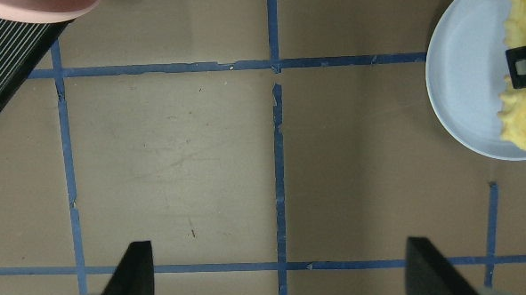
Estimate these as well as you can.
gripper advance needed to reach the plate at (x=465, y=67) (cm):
29
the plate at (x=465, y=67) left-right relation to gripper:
right
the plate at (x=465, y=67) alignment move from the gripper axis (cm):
22 to the right, 6 up
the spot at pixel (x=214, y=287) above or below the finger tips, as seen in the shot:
below
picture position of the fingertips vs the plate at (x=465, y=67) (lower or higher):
lower
